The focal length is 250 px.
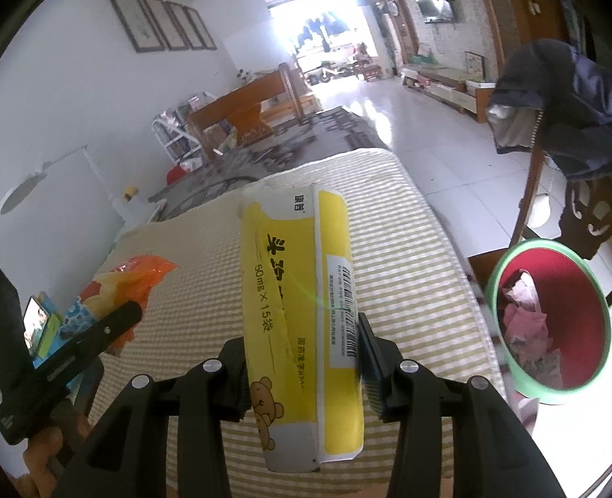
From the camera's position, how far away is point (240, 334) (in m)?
0.264

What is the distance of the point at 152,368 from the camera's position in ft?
0.897

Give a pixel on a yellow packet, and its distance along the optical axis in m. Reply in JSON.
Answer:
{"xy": [301, 310], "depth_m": 0.081}

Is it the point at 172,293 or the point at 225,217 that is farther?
the point at 225,217

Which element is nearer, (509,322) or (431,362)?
(431,362)

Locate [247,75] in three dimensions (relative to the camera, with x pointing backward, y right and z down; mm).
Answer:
(-2894, -865, -2560)

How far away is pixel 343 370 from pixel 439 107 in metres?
3.103

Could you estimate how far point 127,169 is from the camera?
0.842 m

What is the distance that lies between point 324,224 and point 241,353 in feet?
0.198

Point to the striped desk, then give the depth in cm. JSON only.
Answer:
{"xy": [421, 246], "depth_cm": 25.2}

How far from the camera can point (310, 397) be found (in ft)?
0.231

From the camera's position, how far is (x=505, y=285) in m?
0.297

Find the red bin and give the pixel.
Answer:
(549, 322)

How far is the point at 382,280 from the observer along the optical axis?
244 mm

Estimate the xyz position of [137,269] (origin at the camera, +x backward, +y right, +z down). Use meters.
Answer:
(-0.174, -0.144, 0.016)

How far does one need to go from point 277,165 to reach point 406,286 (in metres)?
0.420

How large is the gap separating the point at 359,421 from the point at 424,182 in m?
1.647

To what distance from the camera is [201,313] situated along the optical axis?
1.017ft

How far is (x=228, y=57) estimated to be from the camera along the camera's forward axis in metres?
2.582

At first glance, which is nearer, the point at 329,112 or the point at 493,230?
the point at 329,112
